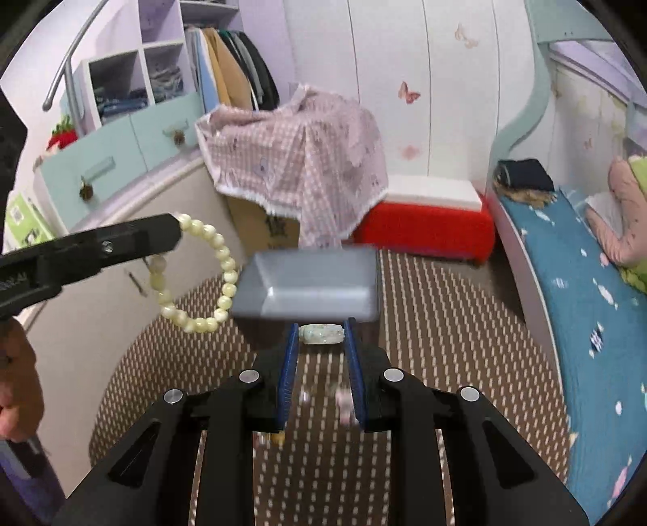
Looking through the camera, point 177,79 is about 72.7 cm away.
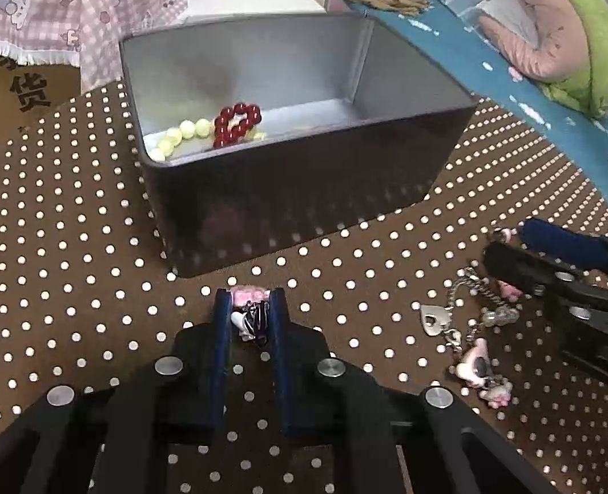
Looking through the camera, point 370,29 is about 17.8 cm away.
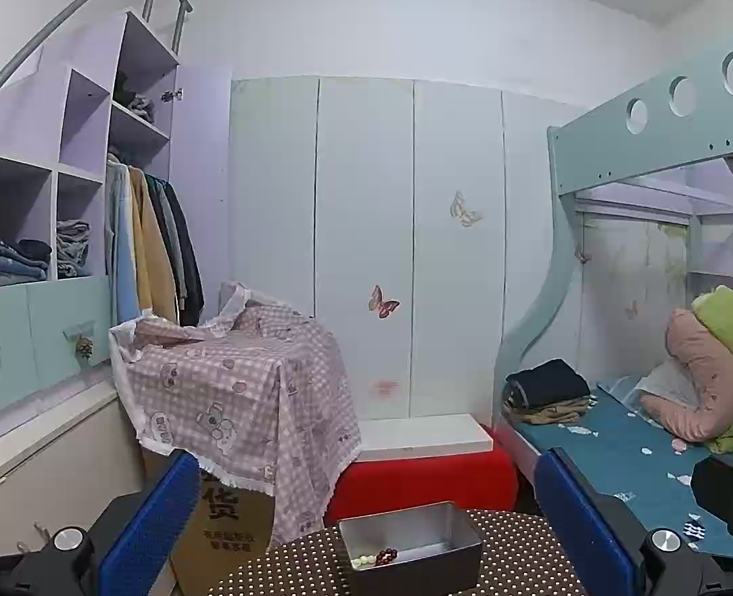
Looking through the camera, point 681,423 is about 119.7 cm away.
